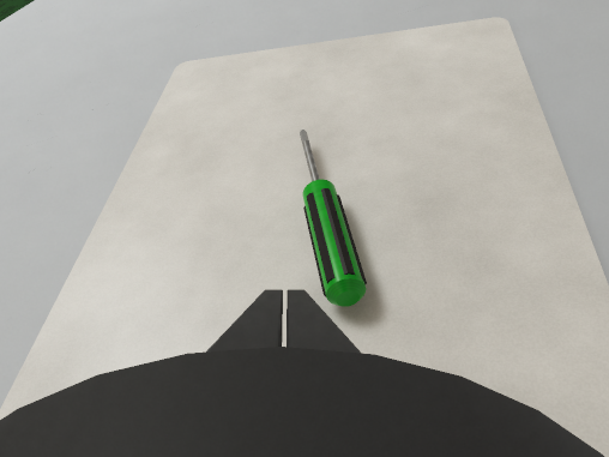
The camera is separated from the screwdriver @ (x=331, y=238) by 20.3 cm.
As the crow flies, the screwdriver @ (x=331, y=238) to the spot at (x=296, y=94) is 13.6 cm.
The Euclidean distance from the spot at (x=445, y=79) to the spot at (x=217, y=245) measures 15.4 cm.
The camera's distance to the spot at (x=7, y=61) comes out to 43.8 cm.
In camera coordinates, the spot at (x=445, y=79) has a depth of 29.4 cm.
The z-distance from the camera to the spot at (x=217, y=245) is 23.4 cm.
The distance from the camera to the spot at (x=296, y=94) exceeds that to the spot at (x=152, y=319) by 10.2 cm.
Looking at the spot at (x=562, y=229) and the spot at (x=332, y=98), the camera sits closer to the spot at (x=562, y=229).
